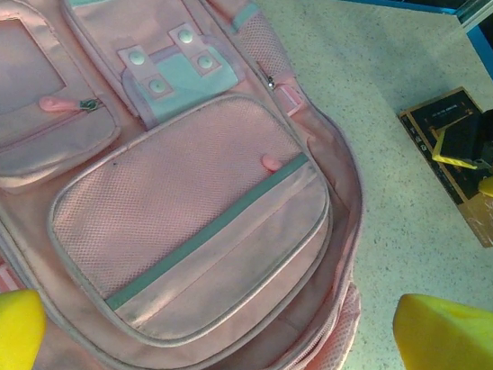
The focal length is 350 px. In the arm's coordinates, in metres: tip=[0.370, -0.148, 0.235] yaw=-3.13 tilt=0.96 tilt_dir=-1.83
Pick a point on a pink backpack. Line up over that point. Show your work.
Pink backpack: pixel (139, 167)
Going straight down, the gripper lands at: (136, 331)
Gap right in the picture ≈ -0.010 m
Gap up in the picture ≈ 0.115 m
Picture right, in the arm's axes = (cos(yaw), sin(yaw)) = (cos(-3.13), sin(-3.13)) = (-1.000, -0.012)
Picture up, in the arm's axes = (-sin(yaw), cos(yaw)) = (0.012, -1.000)
Move = gap right × picture right + gap up × picture up = -0.010 × (-1.000, -0.012) + 0.115 × (0.012, -1.000) = (0.011, -0.115) m
Goal = tip + move = (0.370, -0.148) + (0.011, -0.115) = (0.381, -0.263) m
Length of the move = √(0.011² + (-0.115)²) = 0.116 m
Lined up before the move (within 0.02 m)? 0.116 ≥ 0.02, so no
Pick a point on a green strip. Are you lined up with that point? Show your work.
Green strip: pixel (211, 229)
Going straight down, the gripper lands at: (136, 331)
Gap right in the picture ≈ 0.048 m
Gap up in the picture ≈ 0.072 m
Picture right, in the arm's axes = (cos(yaw), sin(yaw)) = (cos(-3.13), sin(-3.13)) = (-1.000, -0.012)
Picture up, in the arm's axes = (-sin(yaw), cos(yaw)) = (0.012, -1.000)
Move = gap right × picture right + gap up × picture up = 0.048 × (-1.000, -0.012) + 0.072 × (0.012, -1.000) = (-0.047, -0.073) m
Goal = tip + move = (0.370, -0.148) + (-0.047, -0.073) = (0.323, -0.221) m
Length of the move = √((-0.047)² + (-0.073)²) = 0.087 m
Lined up (within 0.02 m)? 0.087 ≥ 0.02, so no
